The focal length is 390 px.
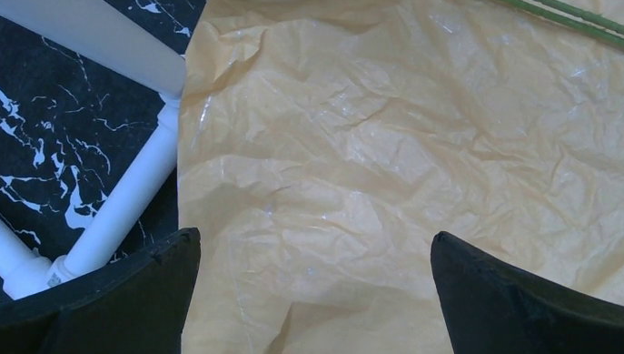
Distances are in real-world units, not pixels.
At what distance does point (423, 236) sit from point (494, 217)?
4.6 centimetres

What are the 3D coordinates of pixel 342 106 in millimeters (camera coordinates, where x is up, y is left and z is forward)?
(46, -20, 256)

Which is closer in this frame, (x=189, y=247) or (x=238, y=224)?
(x=189, y=247)

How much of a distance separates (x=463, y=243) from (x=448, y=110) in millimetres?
151

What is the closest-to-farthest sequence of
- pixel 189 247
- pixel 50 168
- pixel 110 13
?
pixel 189 247 → pixel 110 13 → pixel 50 168

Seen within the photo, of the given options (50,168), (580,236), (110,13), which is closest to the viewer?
(110,13)

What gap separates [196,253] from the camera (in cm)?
14.7

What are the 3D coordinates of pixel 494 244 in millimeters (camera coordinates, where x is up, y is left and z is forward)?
(-44, -118, 249)

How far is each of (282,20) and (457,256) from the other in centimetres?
19.6

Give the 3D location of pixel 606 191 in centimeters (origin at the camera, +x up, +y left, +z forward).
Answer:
(-0.9, -18.4, 23.8)

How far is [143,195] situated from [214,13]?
13.2 cm

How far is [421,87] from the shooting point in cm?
25.3

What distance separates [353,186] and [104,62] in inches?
6.33

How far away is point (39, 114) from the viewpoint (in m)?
0.319

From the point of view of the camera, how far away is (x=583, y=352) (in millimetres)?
62

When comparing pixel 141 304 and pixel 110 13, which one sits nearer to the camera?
pixel 141 304

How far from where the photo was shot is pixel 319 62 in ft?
0.827

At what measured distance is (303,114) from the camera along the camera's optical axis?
259 millimetres

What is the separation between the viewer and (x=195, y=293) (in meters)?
0.284

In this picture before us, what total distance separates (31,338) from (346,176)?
217 mm

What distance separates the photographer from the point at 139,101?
30.4 centimetres

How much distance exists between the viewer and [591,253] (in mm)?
238

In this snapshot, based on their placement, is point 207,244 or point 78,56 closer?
point 207,244
